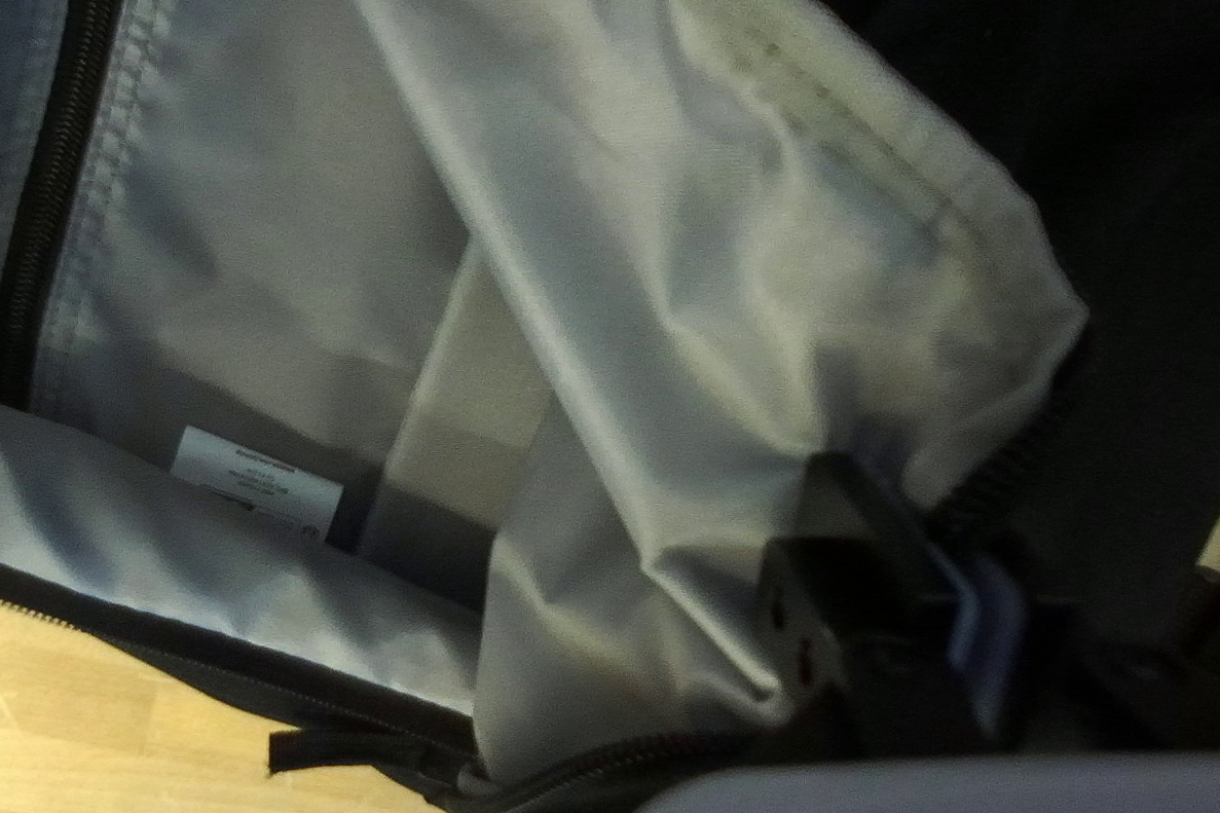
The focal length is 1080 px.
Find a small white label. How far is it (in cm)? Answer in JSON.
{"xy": [286, 494], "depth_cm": 29.4}
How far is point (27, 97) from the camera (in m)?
0.265
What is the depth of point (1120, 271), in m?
0.254
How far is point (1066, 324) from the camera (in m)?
0.145
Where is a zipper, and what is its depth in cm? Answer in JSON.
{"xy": [39, 225], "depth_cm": 27.1}
